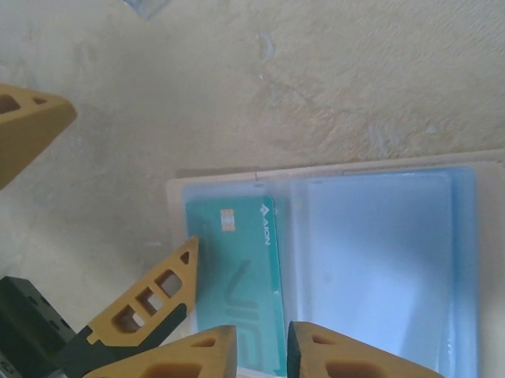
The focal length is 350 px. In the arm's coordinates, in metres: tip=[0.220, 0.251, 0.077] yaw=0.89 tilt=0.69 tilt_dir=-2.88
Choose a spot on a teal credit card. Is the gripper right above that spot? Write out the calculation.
Teal credit card: at (239, 294)
Spot straight below the gripper: (350, 284)
Gap right in the picture ≈ -0.058 m
Gap up in the picture ≈ -0.015 m
Picture right, in the arm's axes = (cos(yaw), sin(yaw)) = (cos(0.89), sin(0.89)) = (0.629, 0.777)
Picture up, in the arm's axes = (-sin(yaw), cos(yaw)) = (-0.777, 0.629)
Move = gap right × picture right + gap up × picture up = -0.058 × (0.629, 0.777) + (-0.015) × (-0.777, 0.629) = (-0.025, -0.055) m
Target = tip + move = (0.220, 0.251) + (-0.025, -0.055) = (0.195, 0.196) m
Length of the move = √((-0.025)² + (-0.055)²) = 0.060 m
Lined up (within 0.02 m)? 0.060 ≥ 0.02, so no
